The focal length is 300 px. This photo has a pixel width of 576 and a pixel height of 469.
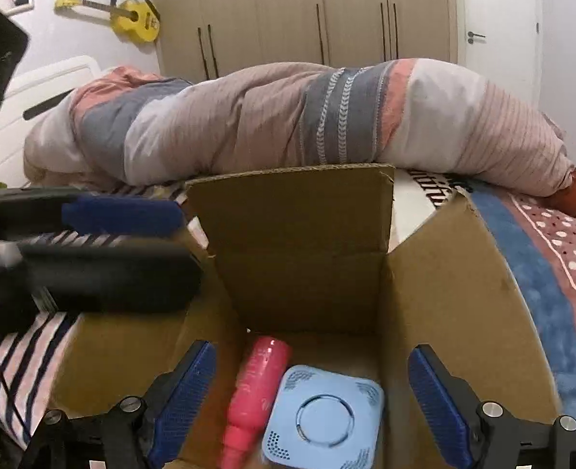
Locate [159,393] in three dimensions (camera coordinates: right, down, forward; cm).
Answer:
(-4.0, 4.6, 7.4)

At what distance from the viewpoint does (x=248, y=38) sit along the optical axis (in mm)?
1751

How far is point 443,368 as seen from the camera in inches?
3.20

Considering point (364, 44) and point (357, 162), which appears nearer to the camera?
point (357, 162)

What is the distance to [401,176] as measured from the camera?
543 mm

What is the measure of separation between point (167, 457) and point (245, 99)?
0.610 metres

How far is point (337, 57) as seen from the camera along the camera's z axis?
5.678 ft

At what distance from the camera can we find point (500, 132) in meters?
0.398

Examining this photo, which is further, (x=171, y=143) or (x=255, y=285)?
(x=171, y=143)

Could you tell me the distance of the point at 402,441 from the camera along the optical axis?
135 mm

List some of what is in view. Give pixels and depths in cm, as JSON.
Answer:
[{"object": "duvet", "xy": [290, 117], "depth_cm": 53.8}, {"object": "cardboard box", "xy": [309, 238], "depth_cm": 20.2}, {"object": "pink bottle", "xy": [254, 398], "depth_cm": 20.6}]

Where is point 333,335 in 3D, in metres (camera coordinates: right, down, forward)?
(0.042, 0.094, 0.266)

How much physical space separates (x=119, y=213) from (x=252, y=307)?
16.4 centimetres

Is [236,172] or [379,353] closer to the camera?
[379,353]

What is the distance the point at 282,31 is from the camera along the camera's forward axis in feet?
5.536

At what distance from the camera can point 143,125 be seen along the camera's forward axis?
61.0 cm

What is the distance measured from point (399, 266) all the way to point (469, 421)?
0.129 meters

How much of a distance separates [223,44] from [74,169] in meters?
1.606
